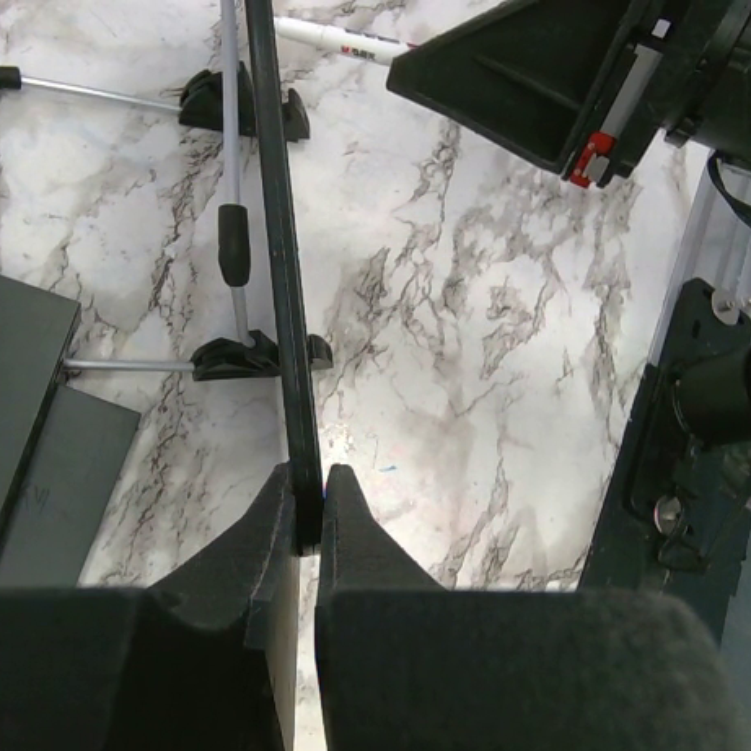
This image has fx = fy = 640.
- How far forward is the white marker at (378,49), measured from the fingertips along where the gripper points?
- 192 millimetres.
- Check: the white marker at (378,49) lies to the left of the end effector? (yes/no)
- No.
